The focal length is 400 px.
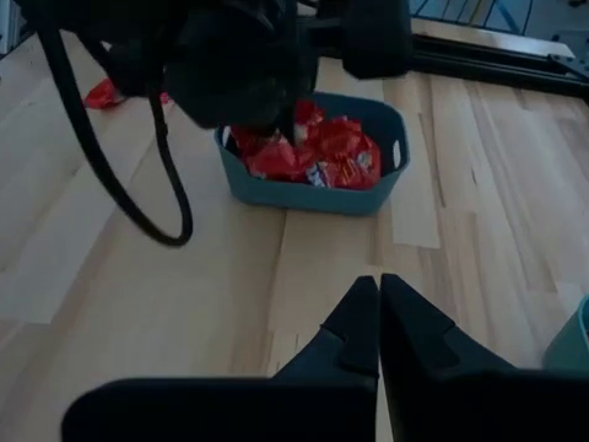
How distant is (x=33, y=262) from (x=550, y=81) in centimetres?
62.2

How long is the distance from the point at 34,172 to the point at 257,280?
0.710 ft

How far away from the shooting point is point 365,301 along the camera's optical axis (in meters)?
0.085

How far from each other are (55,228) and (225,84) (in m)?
0.209

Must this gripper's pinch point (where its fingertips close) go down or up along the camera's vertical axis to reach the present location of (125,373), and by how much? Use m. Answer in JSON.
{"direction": "down", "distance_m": 0.074}

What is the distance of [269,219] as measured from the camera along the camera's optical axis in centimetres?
33.9

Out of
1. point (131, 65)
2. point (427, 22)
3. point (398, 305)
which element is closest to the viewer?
point (398, 305)

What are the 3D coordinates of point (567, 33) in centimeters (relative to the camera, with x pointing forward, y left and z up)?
(284.0, -207.6, 142.7)

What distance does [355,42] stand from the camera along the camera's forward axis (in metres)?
0.215

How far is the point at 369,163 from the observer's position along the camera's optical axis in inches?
12.87

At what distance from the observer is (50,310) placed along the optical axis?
0.274 metres

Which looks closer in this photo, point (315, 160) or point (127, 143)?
point (315, 160)

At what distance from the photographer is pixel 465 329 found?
0.926ft

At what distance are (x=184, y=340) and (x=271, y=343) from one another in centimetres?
5.6

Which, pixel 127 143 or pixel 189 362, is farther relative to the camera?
pixel 127 143

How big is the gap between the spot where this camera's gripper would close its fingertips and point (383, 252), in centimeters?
22.4

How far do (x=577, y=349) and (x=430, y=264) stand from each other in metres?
0.119

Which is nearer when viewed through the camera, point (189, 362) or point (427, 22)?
point (189, 362)

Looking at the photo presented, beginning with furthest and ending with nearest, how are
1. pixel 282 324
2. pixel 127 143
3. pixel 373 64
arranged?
pixel 127 143 > pixel 282 324 > pixel 373 64

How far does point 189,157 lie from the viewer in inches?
15.01

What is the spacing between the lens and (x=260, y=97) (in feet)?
0.634

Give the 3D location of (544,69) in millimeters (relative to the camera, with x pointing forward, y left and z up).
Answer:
(548, -364, 222)

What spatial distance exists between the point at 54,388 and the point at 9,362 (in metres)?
0.034

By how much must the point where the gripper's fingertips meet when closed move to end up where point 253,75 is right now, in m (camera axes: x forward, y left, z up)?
(0.077, 0.039, 0.086)

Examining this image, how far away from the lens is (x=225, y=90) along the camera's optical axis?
190 millimetres

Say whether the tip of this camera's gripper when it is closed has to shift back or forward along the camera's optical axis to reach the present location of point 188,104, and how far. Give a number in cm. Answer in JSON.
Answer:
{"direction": "forward", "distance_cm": 9.3}

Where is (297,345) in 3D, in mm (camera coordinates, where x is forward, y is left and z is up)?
(268, -3, -84)
